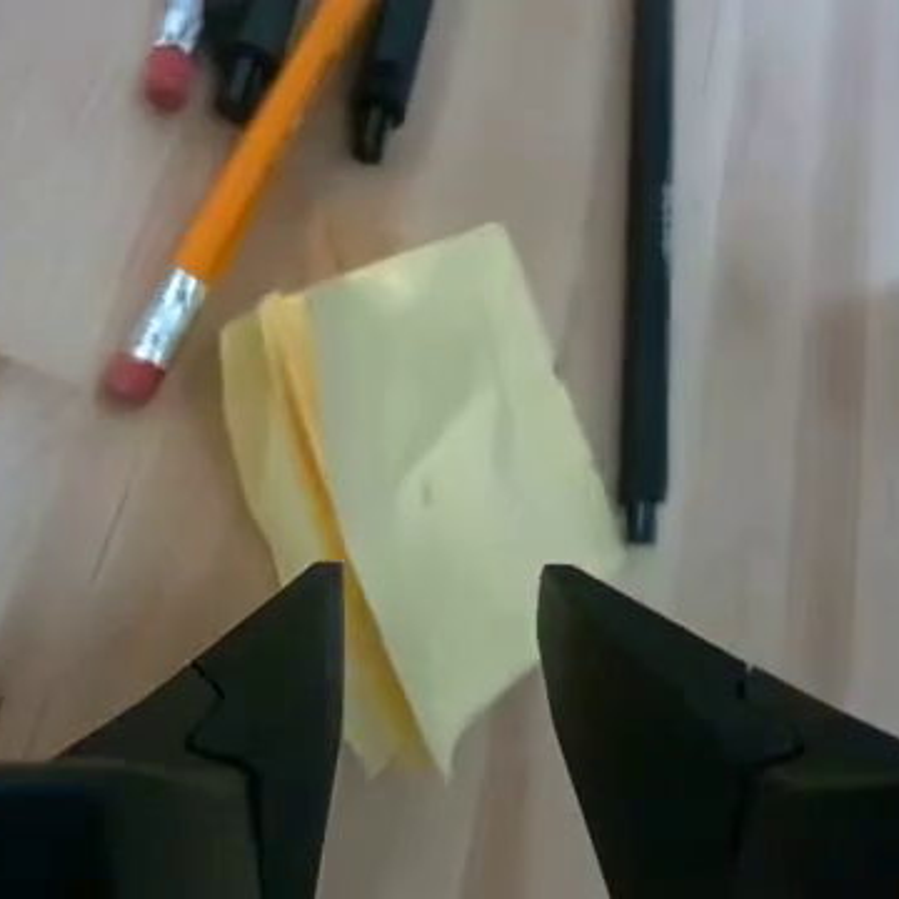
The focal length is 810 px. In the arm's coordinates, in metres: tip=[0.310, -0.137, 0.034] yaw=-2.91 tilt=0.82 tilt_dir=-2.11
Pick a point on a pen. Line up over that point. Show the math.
Pen: at (645, 375)
Spot straight below the gripper: (328, 604)
Gap right in the image: about 0.078 m
Gap up in the image: about 0.051 m
Image right, in the arm's axes = (cos(yaw), sin(yaw)) = (cos(-2.91), sin(-2.91)) = (-0.973, -0.230)
Image up, in the arm's axes = (-sin(yaw), cos(yaw)) = (0.230, -0.973)
Move = gap right * image right + gap up * image up = 0.078 * (-0.973, -0.230) + 0.051 * (0.230, -0.973) = (-0.064, -0.068) m
Goal = tip + move = (0.310, -0.137) + (-0.064, -0.068) = (0.246, -0.205) m
Length of the move = sqrt((-0.064)^2 + (-0.068)^2) = 0.093 m
Already lined up (within 0.02 m)? 0.093 >= 0.02, so no
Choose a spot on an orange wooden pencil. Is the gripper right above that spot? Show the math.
Orange wooden pencil: at (133, 373)
Spot straight below the gripper: (328, 604)
Gap right in the image: about -0.036 m
Gap up in the image: about 0.032 m
Image right, in the arm's axes = (cos(yaw), sin(yaw)) = (cos(-2.91), sin(-2.91)) = (-0.973, -0.230)
Image up, in the arm's axes = (-sin(yaw), cos(yaw)) = (0.230, -0.973)
Move = gap right * image right + gap up * image up = -0.036 * (-0.973, -0.230) + 0.032 * (0.230, -0.973) = (0.042, -0.023) m
Goal = tip + move = (0.310, -0.137) + (0.042, -0.023) = (0.352, -0.160) m
Length of the move = sqrt(0.042^2 + (-0.023)^2) = 0.048 m
Lined up (within 0.02 m)? 0.048 >= 0.02, so no
